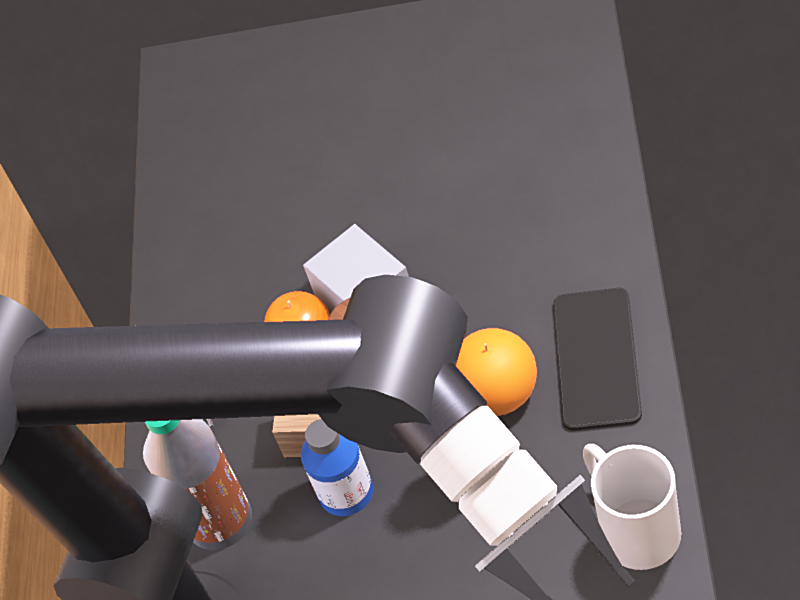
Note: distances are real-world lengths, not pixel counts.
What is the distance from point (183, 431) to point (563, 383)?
0.38 metres

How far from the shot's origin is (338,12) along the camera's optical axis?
3.23 meters

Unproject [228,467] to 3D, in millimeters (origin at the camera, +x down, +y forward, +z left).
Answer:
(154, 1671, 158)

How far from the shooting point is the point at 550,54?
2.01m

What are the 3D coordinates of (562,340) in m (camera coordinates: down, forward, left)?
(0.040, 1.779, -0.159)

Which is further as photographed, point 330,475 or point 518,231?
point 518,231

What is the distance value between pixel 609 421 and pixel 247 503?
353 millimetres

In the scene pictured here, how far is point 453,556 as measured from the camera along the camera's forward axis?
1.68m

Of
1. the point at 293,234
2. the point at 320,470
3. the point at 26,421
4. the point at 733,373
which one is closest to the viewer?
the point at 26,421

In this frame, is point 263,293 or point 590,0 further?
point 590,0

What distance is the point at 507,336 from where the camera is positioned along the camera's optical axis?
1718 mm

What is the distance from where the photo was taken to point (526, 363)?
1.71 meters

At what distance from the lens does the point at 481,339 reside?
1.72 metres

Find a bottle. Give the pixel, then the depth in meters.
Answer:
(336, 470), 1.658 meters

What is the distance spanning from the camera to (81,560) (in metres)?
1.46

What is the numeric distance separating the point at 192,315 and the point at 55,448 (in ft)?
1.77

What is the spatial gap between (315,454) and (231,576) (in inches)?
6.04

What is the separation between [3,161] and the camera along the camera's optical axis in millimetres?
3169
